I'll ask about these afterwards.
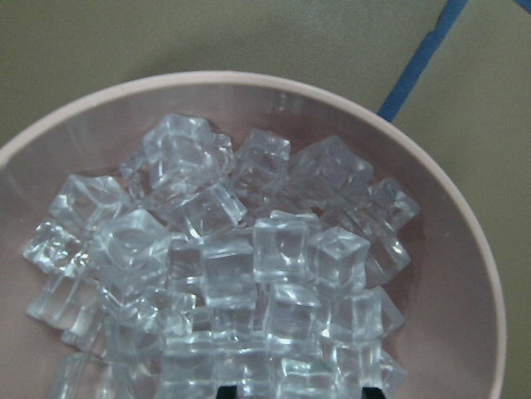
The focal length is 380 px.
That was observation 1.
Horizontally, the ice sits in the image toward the left.
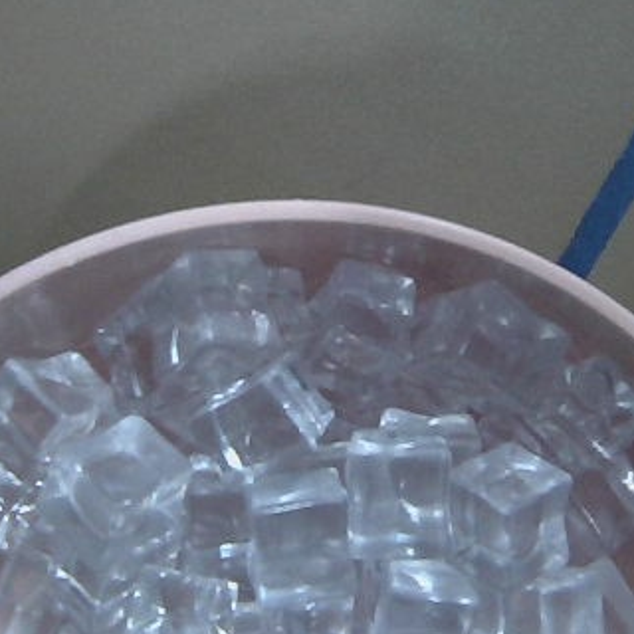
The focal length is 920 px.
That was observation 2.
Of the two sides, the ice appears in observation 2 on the right.
